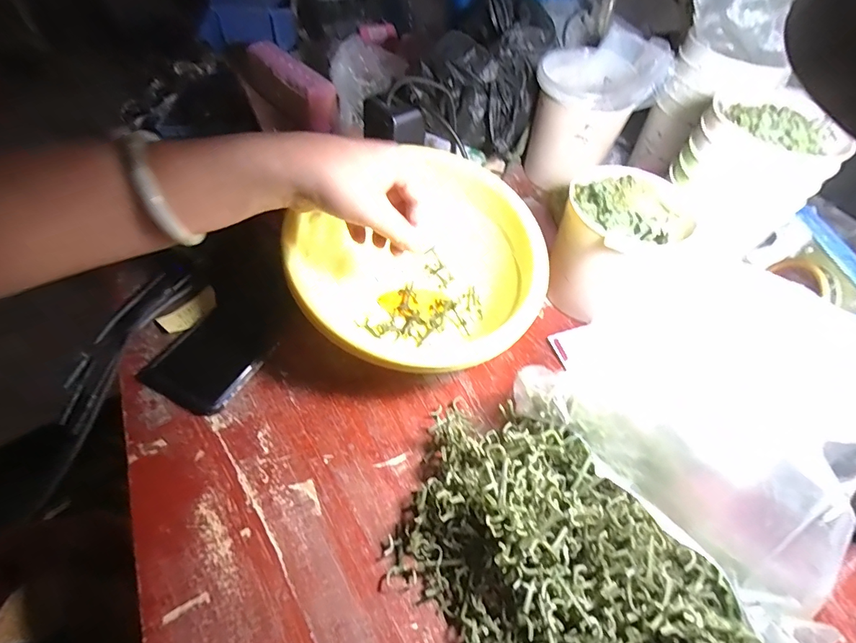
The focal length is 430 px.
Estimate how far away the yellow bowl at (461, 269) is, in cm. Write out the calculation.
Edge pixels: (281, 254), (549, 256)
Physical span ≈ 25.1 cm
Span in the image = sqrt((549 - 281)^2 + (256 - 254)^2) = 268 px
Distance from the camera = focal length * physical span / span in the image = 430 * 25.1 / 268 = 40.3 cm
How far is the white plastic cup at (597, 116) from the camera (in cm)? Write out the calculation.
Edge pixels: (653, 39), (537, 187)
Physical span ≈ 23.9 cm
Span in the image = sqrt((653 - 537)^2 + (187 - 39)^2) = 188 px
Distance from the camera = focal length * physical span / span in the image = 430 * 23.9 / 188 = 54.7 cm
